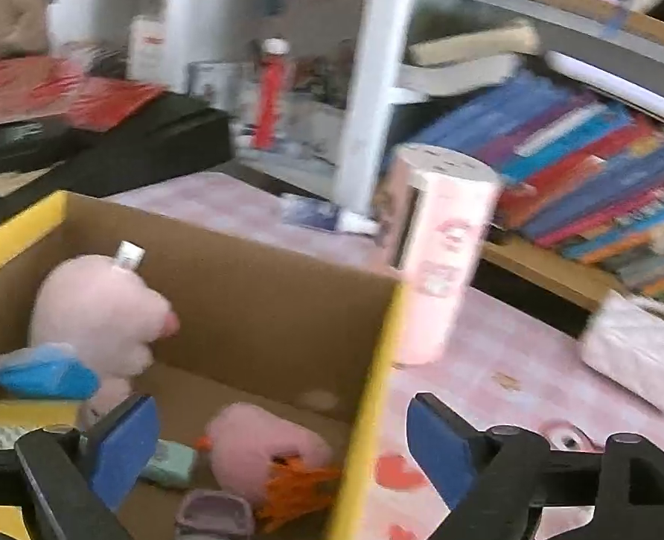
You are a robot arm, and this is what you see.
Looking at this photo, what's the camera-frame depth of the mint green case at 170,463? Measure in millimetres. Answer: about 289 mm
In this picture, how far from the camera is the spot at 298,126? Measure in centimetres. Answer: about 85.3 cm
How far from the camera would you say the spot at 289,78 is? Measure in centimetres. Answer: about 84.9 cm
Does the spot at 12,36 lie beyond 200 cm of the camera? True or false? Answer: false
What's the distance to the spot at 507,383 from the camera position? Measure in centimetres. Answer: about 45.4 cm
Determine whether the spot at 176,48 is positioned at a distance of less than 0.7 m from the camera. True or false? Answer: false
